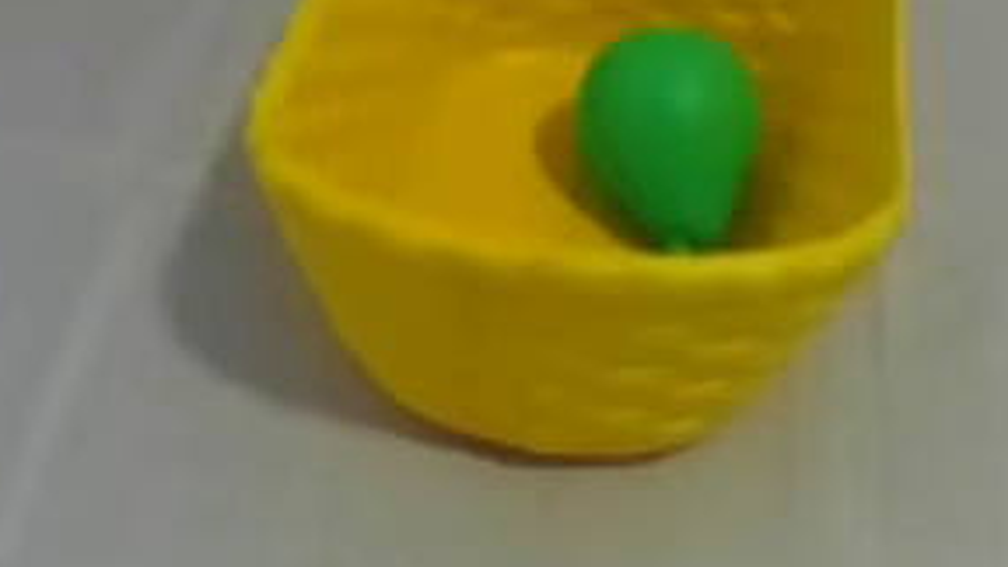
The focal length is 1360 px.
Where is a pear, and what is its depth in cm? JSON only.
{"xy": [673, 138], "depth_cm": 46.9}
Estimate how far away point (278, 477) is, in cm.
43.7
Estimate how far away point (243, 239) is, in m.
0.482
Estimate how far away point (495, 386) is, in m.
0.411
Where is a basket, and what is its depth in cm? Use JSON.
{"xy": [551, 344], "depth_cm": 38.5}
